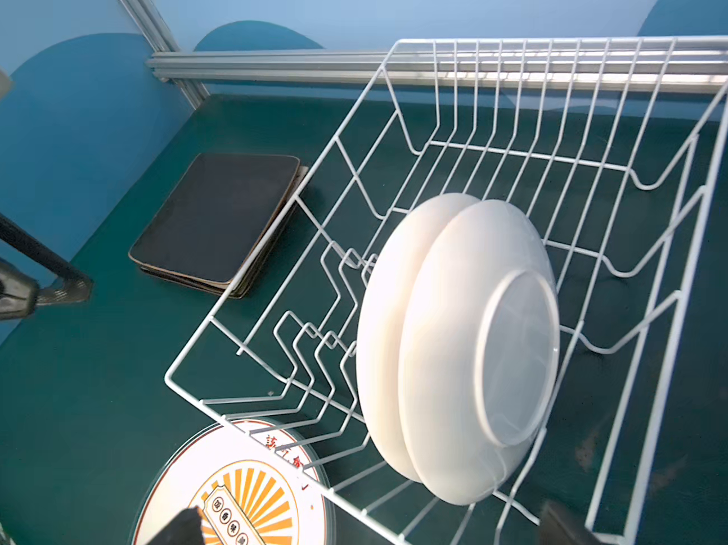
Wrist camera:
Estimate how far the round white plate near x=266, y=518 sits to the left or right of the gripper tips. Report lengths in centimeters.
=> 8.4 cm left.
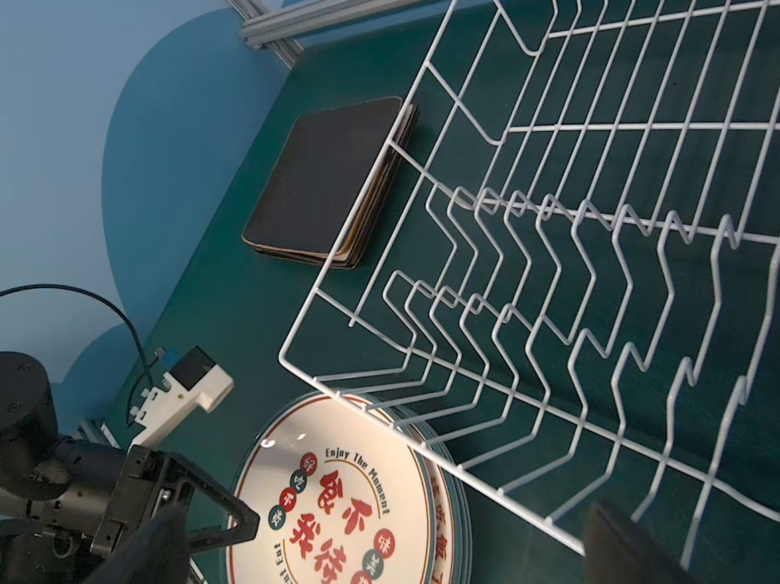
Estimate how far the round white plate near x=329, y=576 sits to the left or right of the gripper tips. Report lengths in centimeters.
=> 3.4 cm left.
